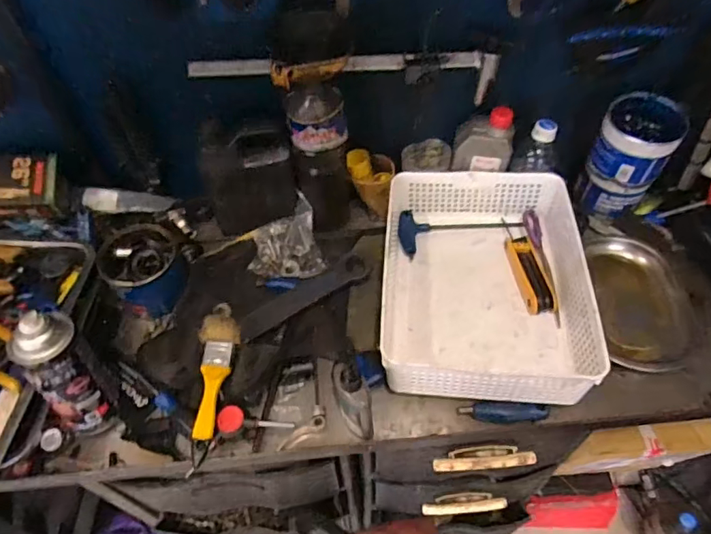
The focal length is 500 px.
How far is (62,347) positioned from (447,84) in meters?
0.563

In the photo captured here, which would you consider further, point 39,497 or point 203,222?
point 39,497

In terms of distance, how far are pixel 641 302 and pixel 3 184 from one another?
92.0 cm

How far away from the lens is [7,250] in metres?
0.682

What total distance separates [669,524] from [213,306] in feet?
3.640

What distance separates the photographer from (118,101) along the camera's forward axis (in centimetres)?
68.3

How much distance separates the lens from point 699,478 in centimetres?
107.3

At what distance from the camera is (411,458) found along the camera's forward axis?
33.12 inches

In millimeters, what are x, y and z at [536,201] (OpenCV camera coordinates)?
(269, -97, 745)

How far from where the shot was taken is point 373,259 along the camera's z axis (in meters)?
0.742

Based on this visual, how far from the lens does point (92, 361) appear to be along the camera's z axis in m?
0.566

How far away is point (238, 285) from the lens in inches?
29.02

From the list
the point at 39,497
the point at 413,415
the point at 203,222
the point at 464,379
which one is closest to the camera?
the point at 464,379

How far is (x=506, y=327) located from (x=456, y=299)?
0.075 meters

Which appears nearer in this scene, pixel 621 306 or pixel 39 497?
pixel 621 306

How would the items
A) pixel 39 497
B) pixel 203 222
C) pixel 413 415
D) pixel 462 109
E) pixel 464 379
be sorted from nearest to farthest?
pixel 464 379
pixel 413 415
pixel 462 109
pixel 203 222
pixel 39 497

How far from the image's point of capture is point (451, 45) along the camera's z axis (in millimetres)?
639

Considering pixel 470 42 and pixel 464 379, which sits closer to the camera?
pixel 464 379

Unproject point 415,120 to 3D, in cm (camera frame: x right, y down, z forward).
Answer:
(8.6, -21.2, 72.9)

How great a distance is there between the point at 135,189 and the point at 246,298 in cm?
25.2

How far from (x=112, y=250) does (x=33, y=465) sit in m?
0.278

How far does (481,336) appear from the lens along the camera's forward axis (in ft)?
2.130

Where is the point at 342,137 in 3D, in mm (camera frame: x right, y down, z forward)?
(-16, -167, 653)
